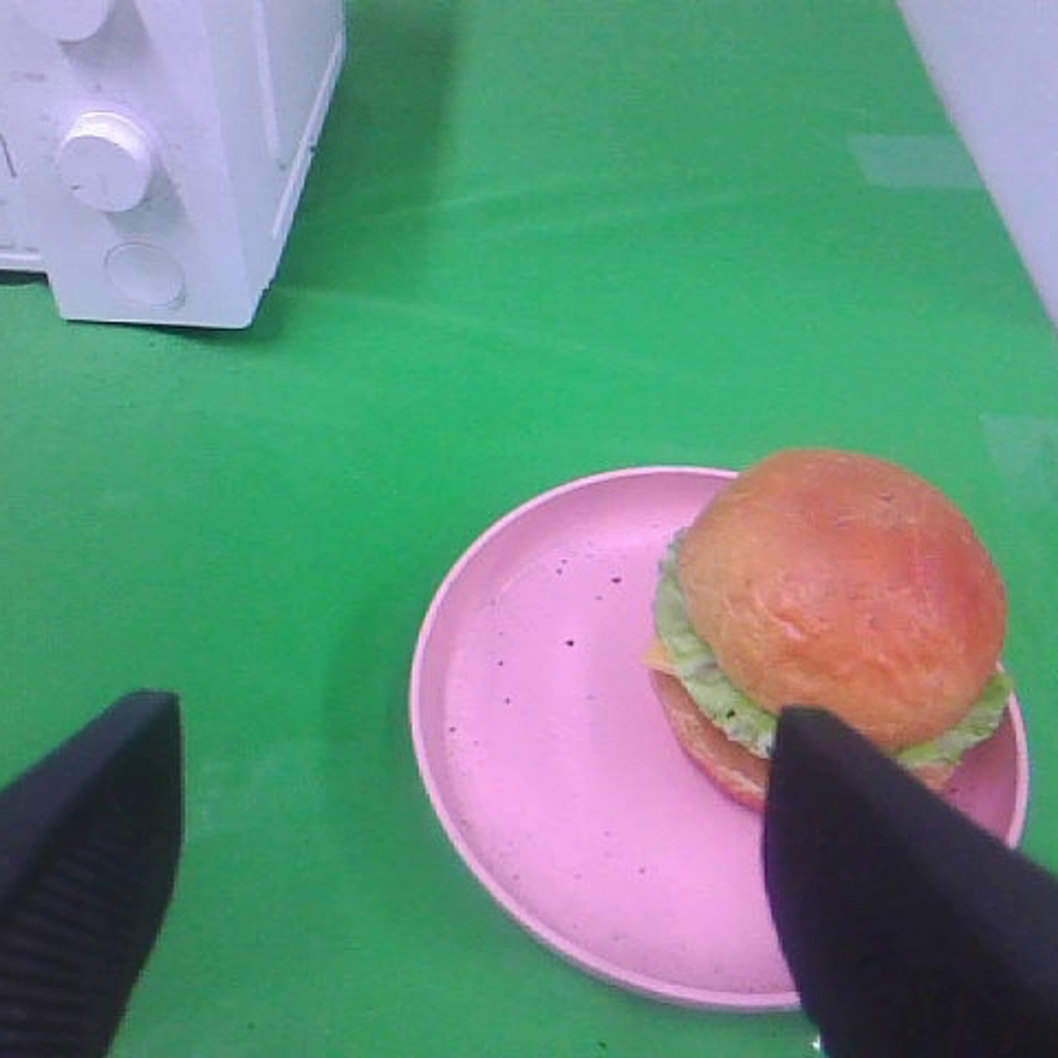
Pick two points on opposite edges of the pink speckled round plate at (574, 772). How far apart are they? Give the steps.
Physical size: about 18.7 cm
Edge pixels: (558, 489), (619, 983)
Size in pixels = sqrt((619 - 558)^2 + (983 - 489)^2) = 498 px
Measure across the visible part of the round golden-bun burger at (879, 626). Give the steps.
Physical size: about 10.7 cm
Edge pixels: (652, 636), (1007, 621)
Size in pixels = sqrt((1007 - 652)^2 + (636 - 621)^2) = 355 px
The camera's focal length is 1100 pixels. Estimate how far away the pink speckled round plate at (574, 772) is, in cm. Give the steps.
Depth = focal length * physical size / size in pixels = 1100 * 18.7 / 498 = 41.3 cm
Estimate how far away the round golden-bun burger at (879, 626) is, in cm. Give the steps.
Depth = focal length * physical size / size in pixels = 1100 * 10.7 / 355 = 33.2 cm
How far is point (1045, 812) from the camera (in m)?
0.393
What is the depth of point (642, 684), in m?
0.419
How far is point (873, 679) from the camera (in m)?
0.320
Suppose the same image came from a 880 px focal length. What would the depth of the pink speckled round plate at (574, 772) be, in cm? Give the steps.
Depth = focal length * physical size / size in pixels = 880 * 18.7 / 498 = 33.0 cm
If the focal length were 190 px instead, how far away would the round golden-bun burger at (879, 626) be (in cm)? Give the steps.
Depth = focal length * physical size / size in pixels = 190 * 10.7 / 355 = 5.7 cm
